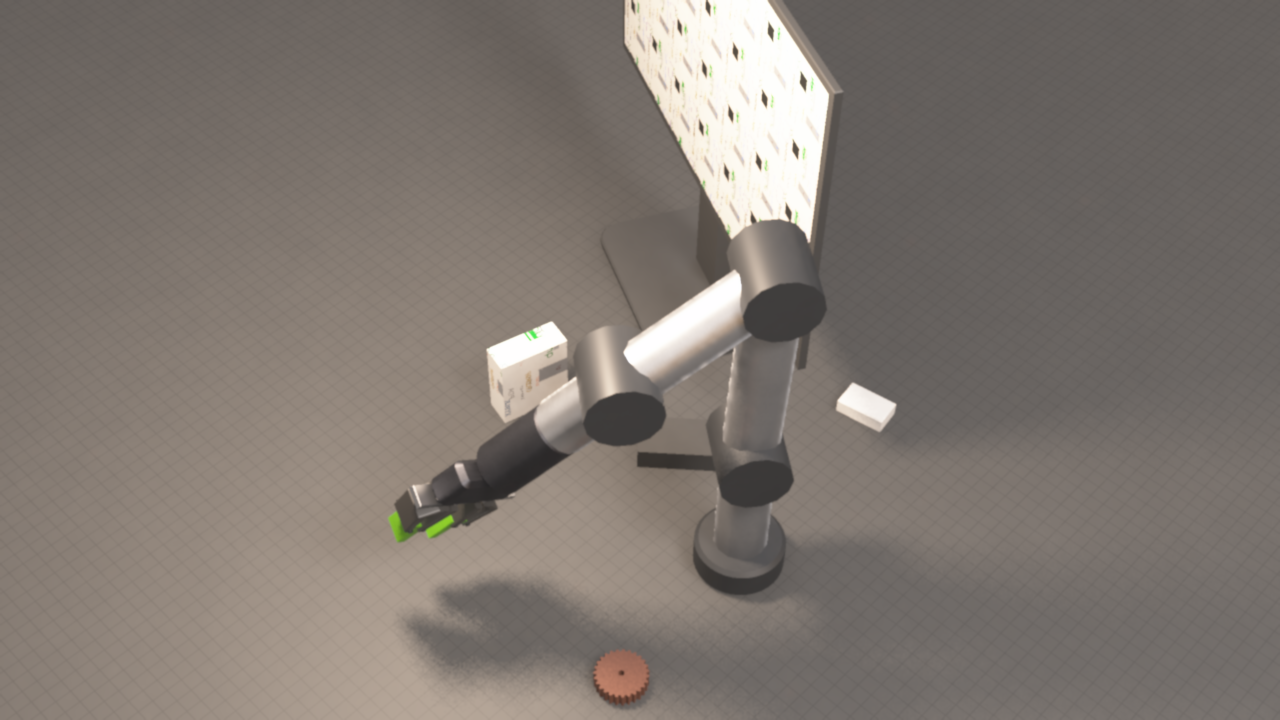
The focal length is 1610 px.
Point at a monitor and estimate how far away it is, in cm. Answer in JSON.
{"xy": [730, 138], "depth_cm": 152.5}
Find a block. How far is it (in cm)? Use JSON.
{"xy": [866, 407], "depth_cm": 161.5}
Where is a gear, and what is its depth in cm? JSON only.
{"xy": [621, 677], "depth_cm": 140.3}
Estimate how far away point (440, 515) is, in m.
1.355
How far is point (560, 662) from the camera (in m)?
1.428
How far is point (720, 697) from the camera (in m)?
1.407
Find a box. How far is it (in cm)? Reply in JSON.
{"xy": [527, 370], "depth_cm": 157.9}
